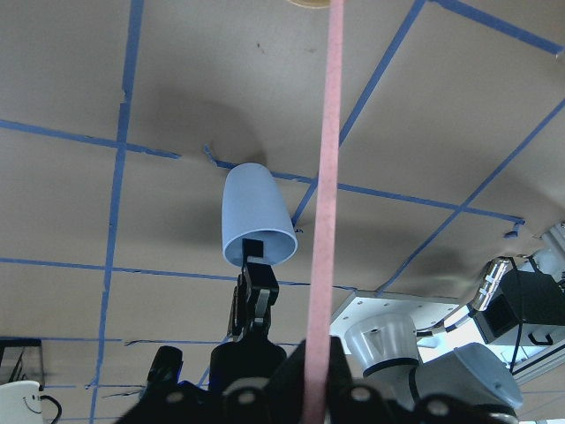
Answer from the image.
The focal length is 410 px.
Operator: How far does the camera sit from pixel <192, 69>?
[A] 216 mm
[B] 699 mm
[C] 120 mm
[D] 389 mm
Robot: [D]
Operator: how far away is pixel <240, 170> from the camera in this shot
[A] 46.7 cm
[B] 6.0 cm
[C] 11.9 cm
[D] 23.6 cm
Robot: [A]
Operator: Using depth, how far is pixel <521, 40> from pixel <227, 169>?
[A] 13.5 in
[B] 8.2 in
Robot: [A]
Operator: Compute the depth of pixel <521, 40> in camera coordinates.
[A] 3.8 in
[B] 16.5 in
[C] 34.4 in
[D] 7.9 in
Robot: [B]
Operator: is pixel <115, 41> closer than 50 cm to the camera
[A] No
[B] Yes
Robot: [B]
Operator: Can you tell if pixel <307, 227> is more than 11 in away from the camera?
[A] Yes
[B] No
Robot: [A]
